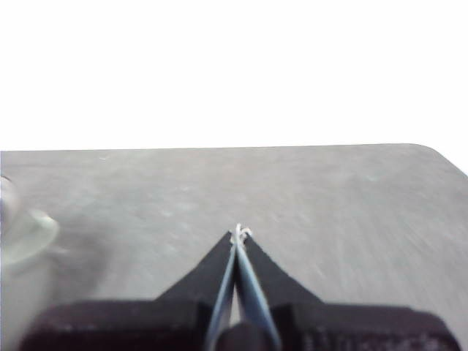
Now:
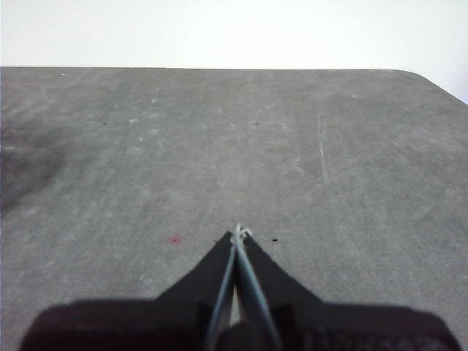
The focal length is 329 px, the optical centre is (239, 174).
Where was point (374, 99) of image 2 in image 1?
[390, 181]
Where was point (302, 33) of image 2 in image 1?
[320, 114]
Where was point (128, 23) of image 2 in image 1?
[162, 109]
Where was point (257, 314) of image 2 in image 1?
on the gripper
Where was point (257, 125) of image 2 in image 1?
[277, 212]
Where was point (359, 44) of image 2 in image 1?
[374, 124]
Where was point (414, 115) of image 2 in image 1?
[430, 202]
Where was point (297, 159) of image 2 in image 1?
[316, 253]
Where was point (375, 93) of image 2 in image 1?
[391, 173]
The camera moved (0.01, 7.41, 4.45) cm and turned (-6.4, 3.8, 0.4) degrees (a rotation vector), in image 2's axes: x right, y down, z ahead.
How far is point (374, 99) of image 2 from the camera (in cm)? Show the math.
Match in image 1: (390, 181)
Lens distortion: small
With the camera's turn undone = (390, 181) rotated by (6.4, -3.8, -0.4) degrees = (365, 144)
Parallax in y = 144 - 99 = 45 px
Pixels from centre = 144 - 174 = -30 px
Depth = (focal length * move down - pixels from centre * move ahead) / parallax = (329 * 7.41 - (-30) * 4.45) / 45 = (2437.89 - (-133.5)) / 45 = 2571.39 / 45 = 57.1 cm
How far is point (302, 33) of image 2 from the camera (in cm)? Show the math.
Match in image 1: (320, 114)
Lens distortion: small
With the camera's turn undone = (320, 114) rotated by (6.4, -3.8, -0.4) degrees = (298, 76)
Parallax in y = 76 - 33 = 43 px
Pixels from centre = 76 - 174 = -98 px
Depth = (focal length * move down - pixels from centre * move ahead) / parallax = (329 * 7.41 - (-98) * 4.45) / 43 = (2437.89 - (-436.1)) / 43 = 2873.99 / 43 = 66.8 cm
